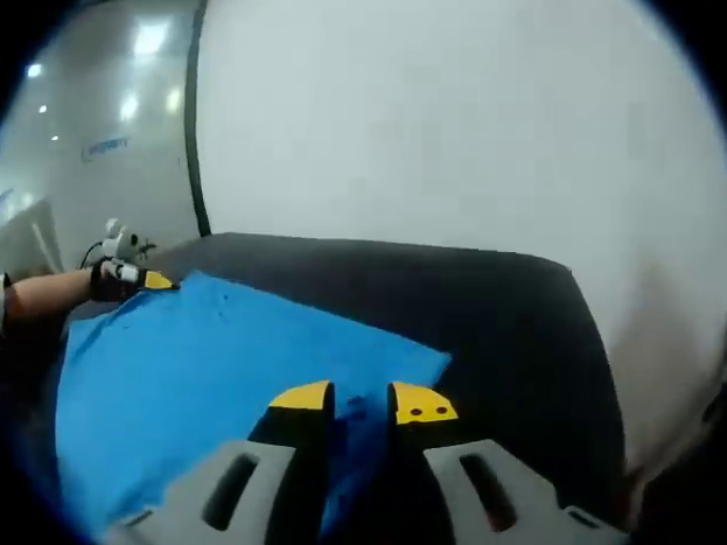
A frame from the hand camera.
Prompt: How much extra distance from the camera does the spot at (x=377, y=70) have compared with the spot at (x=537, y=362)? I need it in mm.
Response: 219

Prompt: farther from camera: the spot at (x=306, y=437) or the spot at (x=195, y=333)?
Response: spot at (x=195, y=333)

Prompt: Which one is more in the foreground, the spot at (x=497, y=376) or the spot at (x=573, y=237)?
Response: spot at (x=497, y=376)

Prompt: Using depth, how far is the spot at (x=537, y=362) from the spot at (x=323, y=197)? I need it in mm.
Response: 534

Prompt: So is the spot at (x=323, y=197) further from the camera than 900mm, would you say? (yes/no)
Response: no

